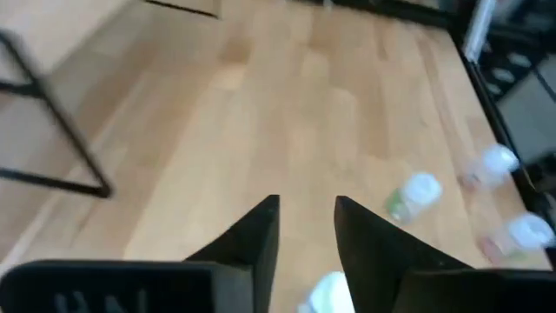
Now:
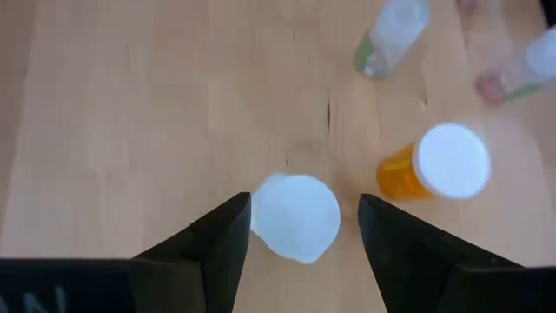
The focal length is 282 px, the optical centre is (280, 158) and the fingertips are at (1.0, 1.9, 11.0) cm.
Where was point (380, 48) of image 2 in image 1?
[405, 201]
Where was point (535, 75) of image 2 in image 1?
[518, 244]
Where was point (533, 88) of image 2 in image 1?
[521, 257]
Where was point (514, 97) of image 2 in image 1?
[508, 259]
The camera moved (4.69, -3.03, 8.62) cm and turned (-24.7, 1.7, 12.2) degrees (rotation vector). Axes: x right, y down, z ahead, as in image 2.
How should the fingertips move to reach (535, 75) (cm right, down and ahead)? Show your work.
Match in image 1: (518, 244)
Lens distortion: small
Corrected for the turn = (518, 244) rotated by (24.7, -1.7, -12.2) degrees = (504, 70)
Parallax in x = 504 − 535 = -31 px
Pixels from centre = 504 − 280 = 224 px
Depth = (focal length × move right − pixels from centre × move ahead) ÷ parallax = (282 × 4.69 − 224 × 8.62) ÷ (-31) = (1322.58 − 1930.88) ÷ (-31) = -608.3 ÷ (-31) = 19.6 cm
Right of the camera ≈ 18.0 cm
Down from the camera ≈ -5.9 cm
Offset = (right, down, depth) − fingertips = (18.0, -5.9, 19.6) − (1.0, 1.9, 11.0) = (17.0, -7.8, 8.6) cm
Would the fingertips close on that exact spot? no
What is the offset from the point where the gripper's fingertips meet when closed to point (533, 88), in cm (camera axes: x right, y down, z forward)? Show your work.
Match in image 1: (521, 257)
Lens distortion: small
Corrected for the turn = (521, 257) rotated by (24.7, -1.7, -12.2) degrees = (505, 82)
Parallax in x = 505 − 533 = -28 px
Pixels from centre = 505 − 280 = 225 px
Depth = (focal length × move right − pixels from centre × move ahead) ÷ parallax = (282 × 4.69 − 225 × 8.62) ÷ (-28) = (1322.58 − 1939.5) ÷ (-28) = -616.92 ÷ (-28) = 22.0 cm
Right of the camera ≈ 20.0 cm
Down from the camera ≈ -5.6 cm
Offset = (right, down, depth) − fingertips = (20.0, -5.6, 22.0) − (1.0, 1.9, 11.0) = (19.0, -7.5, 11.0) cm
Would the fingertips close on that exact spot? no
